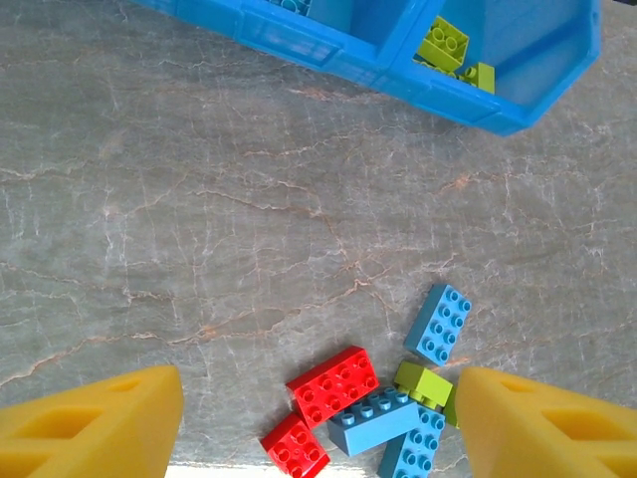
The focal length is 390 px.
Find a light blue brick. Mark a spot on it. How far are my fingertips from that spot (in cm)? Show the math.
Where the fingertips would meet: pixel (318, 384), depth ≈ 9.4 cm
Light blue brick: pixel (441, 319), depth ≈ 33.1 cm
Forward = object depth − fingertip depth = 33.1 − 9.4 = 23.7 cm
Right of the fingertips ≈ 10.7 cm
Down from the fingertips ≈ 3.2 cm
Straight-line distance = √(forward² + right² + down²) = √(23.7² + 10.7² + 3.2²) = 26.2 cm
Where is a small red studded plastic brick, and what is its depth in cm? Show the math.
Pixel: (343, 378)
Opposite edges: (298, 407), (370, 364)
Span in the image = √((370 − 298)² + (407 − 364)²) = 84 px
True span ≈ 6.3 cm
Distance = focal length × true span / span in the image = 390 × 6.3 / 84 = 29.2 cm
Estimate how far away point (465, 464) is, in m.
0.347
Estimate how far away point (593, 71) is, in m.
0.485
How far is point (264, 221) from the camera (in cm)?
30.0
